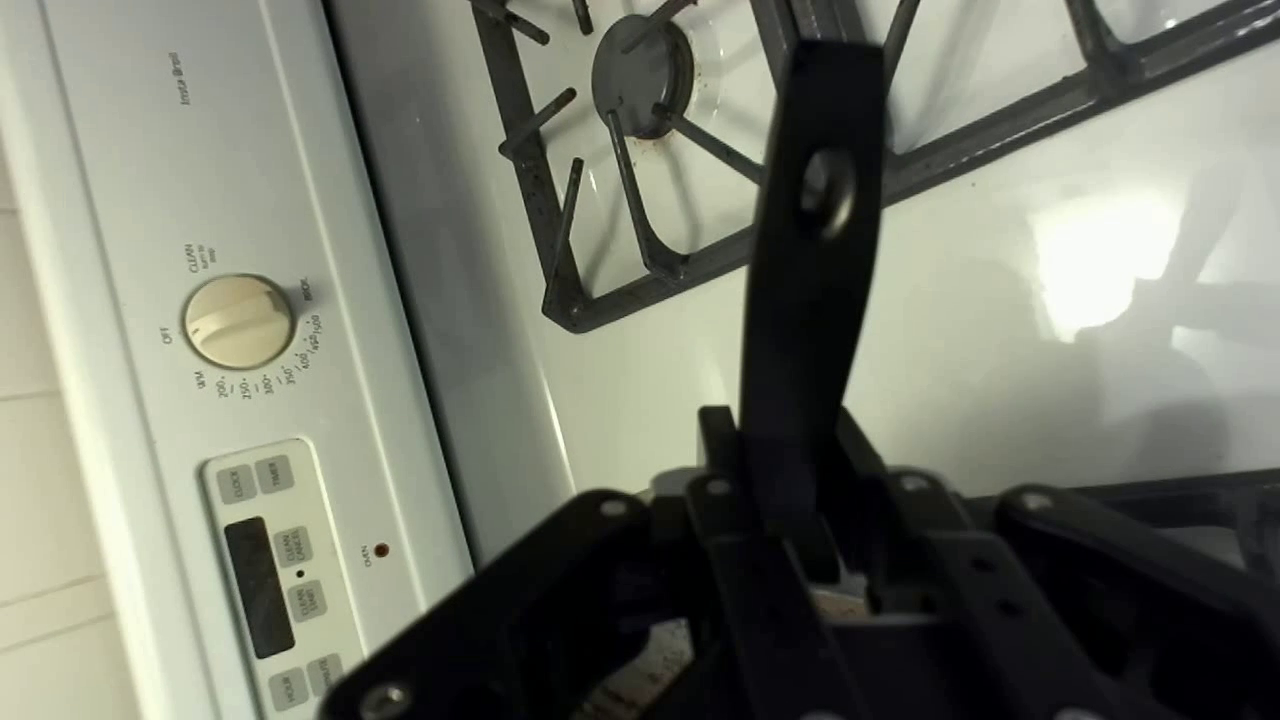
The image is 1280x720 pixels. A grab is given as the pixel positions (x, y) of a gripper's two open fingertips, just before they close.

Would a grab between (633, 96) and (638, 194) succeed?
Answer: No

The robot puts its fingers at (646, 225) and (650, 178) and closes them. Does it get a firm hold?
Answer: No

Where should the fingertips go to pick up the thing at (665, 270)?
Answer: [[645, 280], [696, 245]]

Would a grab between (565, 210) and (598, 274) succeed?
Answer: Yes

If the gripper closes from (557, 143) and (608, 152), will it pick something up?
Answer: No

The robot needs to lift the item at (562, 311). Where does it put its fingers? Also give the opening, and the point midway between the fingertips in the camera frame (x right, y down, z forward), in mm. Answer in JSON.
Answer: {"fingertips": [[546, 255], [596, 284]], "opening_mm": 57, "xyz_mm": [-53, -68, 519]}

